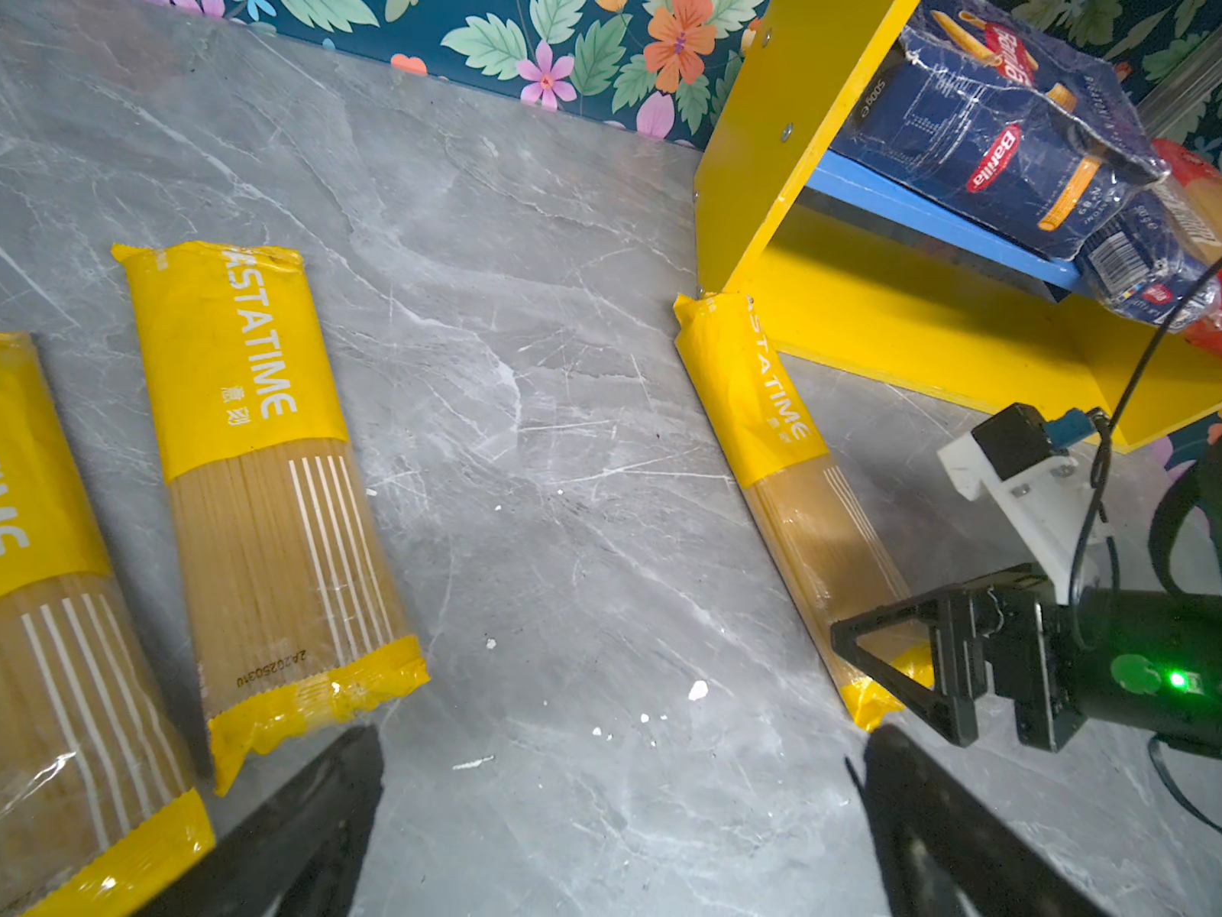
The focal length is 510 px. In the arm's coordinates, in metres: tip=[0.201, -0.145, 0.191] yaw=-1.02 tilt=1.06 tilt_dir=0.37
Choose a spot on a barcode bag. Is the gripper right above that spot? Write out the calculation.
Barcode bag: at (308, 651)
Going straight down, the gripper lands at: (500, 791)
Gap right in the image ~ -0.091 m
Gap up in the image ~ 0.047 m
Image right, in the arm's axes = (cos(yaw), sin(yaw)) = (cos(-1.02), sin(-1.02)) = (0.523, -0.852)
Image up, in the arm's axes = (-sin(yaw), cos(yaw)) = (0.852, 0.523)
Move = gap right * image right + gap up * image up = -0.091 * (0.523, -0.852) + 0.047 * (0.852, 0.523) = (-0.008, 0.102) m
Target = tip + move = (0.201, -0.145) + (-0.008, 0.102) = (0.193, -0.043) m
Distance to move = sqrt((-0.008)**2 + 0.102**2) = 0.102 m
Lined up (within 0.02 m)? 0.102 >= 0.02, so no
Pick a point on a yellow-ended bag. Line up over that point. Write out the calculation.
Yellow-ended bag: at (827, 552)
Going straight down, the gripper lands at: (500, 791)
Gap right in the image ~ 0.192 m
Gap up in the image ~ 0.126 m
Image right, in the arm's axes = (cos(yaw), sin(yaw)) = (cos(-1.02), sin(-1.02)) = (0.523, -0.852)
Image up, in the arm's axes = (-sin(yaw), cos(yaw)) = (0.852, 0.523)
Move = gap right * image right + gap up * image up = 0.192 * (0.523, -0.852) + 0.126 * (0.852, 0.523) = (0.208, -0.098) m
Target = tip + move = (0.201, -0.145) + (0.208, -0.098) = (0.409, -0.243) m
Distance to move = sqrt(0.208**2 + (-0.098)**2) = 0.230 m
Lined up before the move (within 0.02 m)? 0.230 >= 0.02, so no
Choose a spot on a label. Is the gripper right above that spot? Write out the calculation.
Label: at (241, 387)
Going straight down, the gripper lands at: (500, 791)
Gap right in the image ~ -0.155 m
Gap up in the image ~ 0.164 m
Image right, in the arm's axes = (cos(yaw), sin(yaw)) = (cos(-1.02), sin(-1.02)) = (0.523, -0.852)
Image up, in the arm's axes = (-sin(yaw), cos(yaw)) = (0.852, 0.523)
Move = gap right * image right + gap up * image up = -0.155 * (0.523, -0.852) + 0.164 * (0.852, 0.523) = (0.059, 0.218) m
Target = tip + move = (0.201, -0.145) + (0.059, 0.218) = (0.260, 0.073) m
Distance to move = sqrt(0.059**2 + 0.218**2) = 0.226 m
Lined up (within 0.02 m)? 0.226 >= 0.02, so no
